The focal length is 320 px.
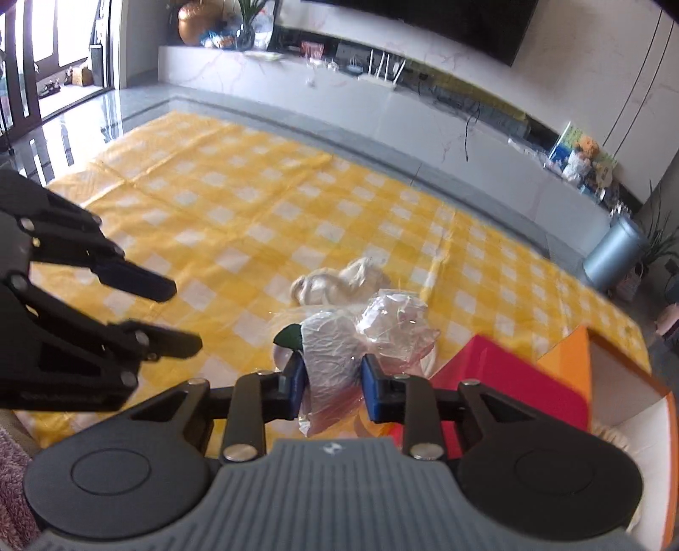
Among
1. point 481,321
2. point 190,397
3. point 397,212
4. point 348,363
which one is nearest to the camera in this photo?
point 190,397

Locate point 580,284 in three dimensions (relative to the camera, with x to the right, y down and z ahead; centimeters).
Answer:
(46.6, -0.1, 47.3)

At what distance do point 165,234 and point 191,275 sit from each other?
75mm

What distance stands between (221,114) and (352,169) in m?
1.386

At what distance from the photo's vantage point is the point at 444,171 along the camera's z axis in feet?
4.965

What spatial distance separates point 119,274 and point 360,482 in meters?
0.161

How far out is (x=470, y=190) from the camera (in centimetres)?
147.3

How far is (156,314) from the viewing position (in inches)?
10.38

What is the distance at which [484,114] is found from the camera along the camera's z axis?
1.433 metres

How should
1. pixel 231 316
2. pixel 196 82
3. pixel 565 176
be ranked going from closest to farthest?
pixel 231 316 < pixel 565 176 < pixel 196 82

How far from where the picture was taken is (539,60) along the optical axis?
106.3 centimetres

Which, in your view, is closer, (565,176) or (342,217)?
(342,217)

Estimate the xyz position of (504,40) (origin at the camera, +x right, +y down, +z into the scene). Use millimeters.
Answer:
(817, -1183, 1026)

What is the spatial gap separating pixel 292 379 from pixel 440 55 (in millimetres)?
1826

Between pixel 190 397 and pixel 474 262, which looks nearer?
pixel 190 397

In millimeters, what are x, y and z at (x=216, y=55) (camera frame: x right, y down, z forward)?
(-741, -1430, 1490)

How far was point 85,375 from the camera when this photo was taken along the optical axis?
80mm

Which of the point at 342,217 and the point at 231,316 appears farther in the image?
the point at 342,217

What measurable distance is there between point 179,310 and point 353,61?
181.0 cm

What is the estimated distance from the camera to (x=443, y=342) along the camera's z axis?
0.318 meters

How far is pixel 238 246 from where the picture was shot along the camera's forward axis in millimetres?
338

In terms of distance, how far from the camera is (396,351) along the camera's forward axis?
142 mm

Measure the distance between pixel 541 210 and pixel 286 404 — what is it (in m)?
1.762
